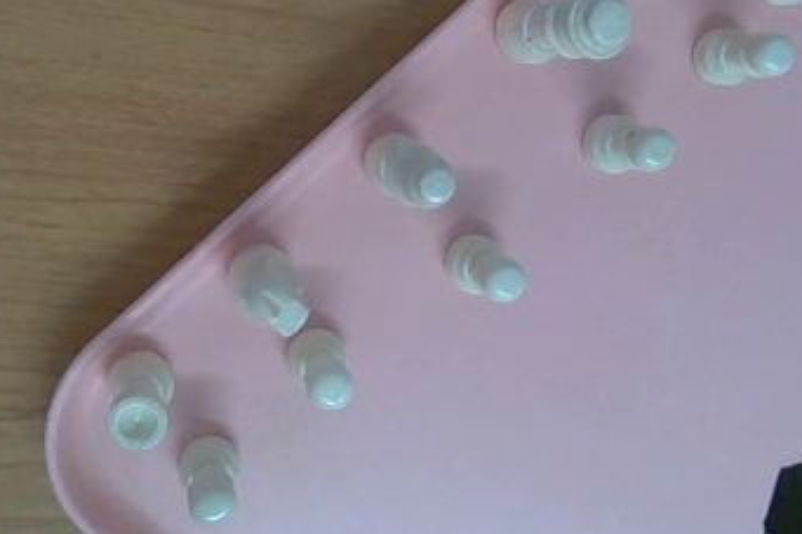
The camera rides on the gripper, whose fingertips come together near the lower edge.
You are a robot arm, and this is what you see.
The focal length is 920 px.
jaw tips to the small cream pawn at (619, 144) forward along the tool axis: 15.3 centimetres.
